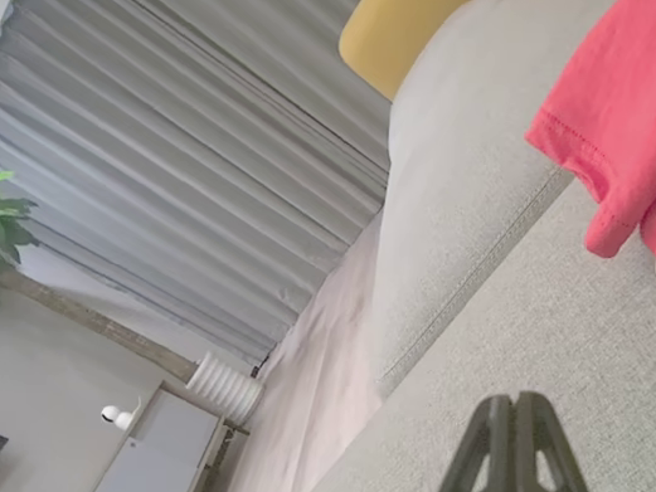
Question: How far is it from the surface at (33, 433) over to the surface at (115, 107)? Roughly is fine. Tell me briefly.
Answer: 6 ft

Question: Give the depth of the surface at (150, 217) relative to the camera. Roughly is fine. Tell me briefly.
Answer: 14 ft from the camera.

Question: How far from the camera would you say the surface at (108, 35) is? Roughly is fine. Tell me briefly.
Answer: Somewhere near 13 ft.

